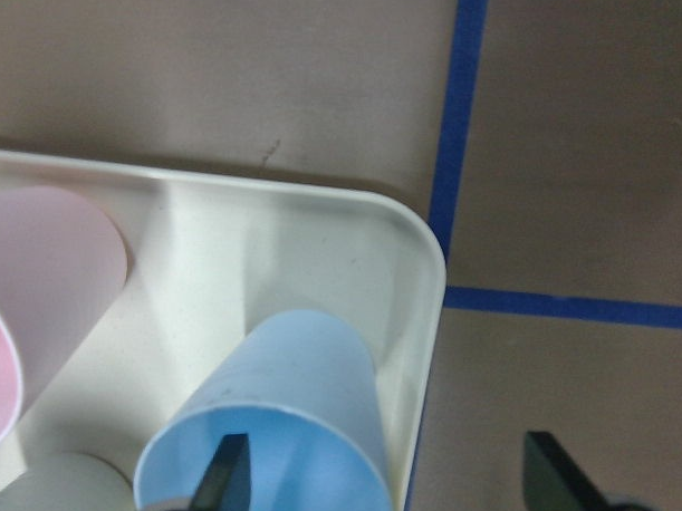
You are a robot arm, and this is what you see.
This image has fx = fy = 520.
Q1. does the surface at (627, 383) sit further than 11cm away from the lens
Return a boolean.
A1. true

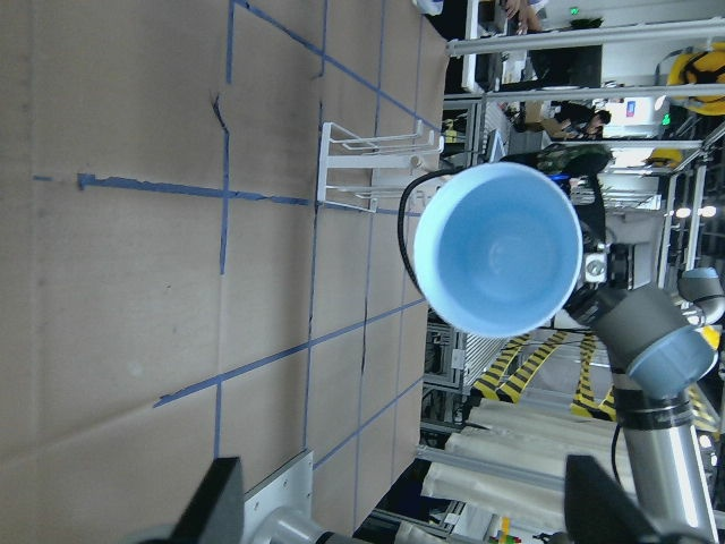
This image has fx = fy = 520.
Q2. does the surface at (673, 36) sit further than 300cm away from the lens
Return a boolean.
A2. false

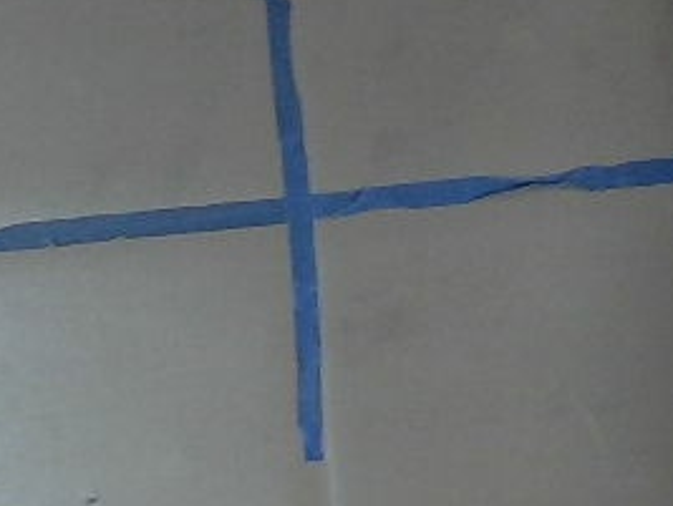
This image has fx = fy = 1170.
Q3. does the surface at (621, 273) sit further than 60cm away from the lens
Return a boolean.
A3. false

